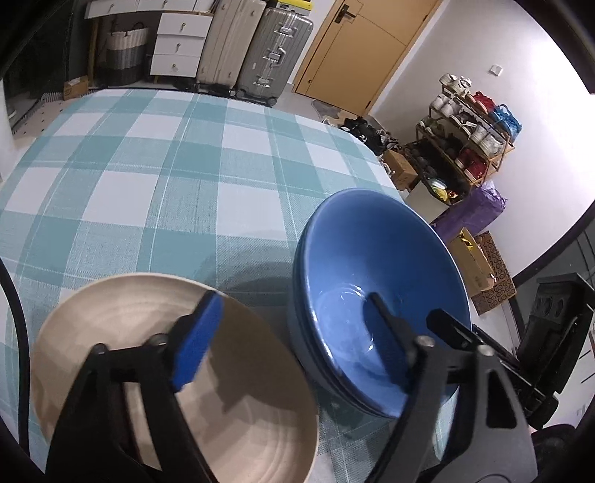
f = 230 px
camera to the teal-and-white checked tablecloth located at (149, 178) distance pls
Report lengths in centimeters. 24.7 centimeters.
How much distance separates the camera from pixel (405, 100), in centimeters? 211.2 centimeters.
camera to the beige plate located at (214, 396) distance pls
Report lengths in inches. 5.5 inches.
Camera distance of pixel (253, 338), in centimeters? 16.7 centimeters.
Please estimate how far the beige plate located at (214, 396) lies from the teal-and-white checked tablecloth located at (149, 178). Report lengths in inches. 10.1 inches.
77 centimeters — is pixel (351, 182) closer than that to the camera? Yes.
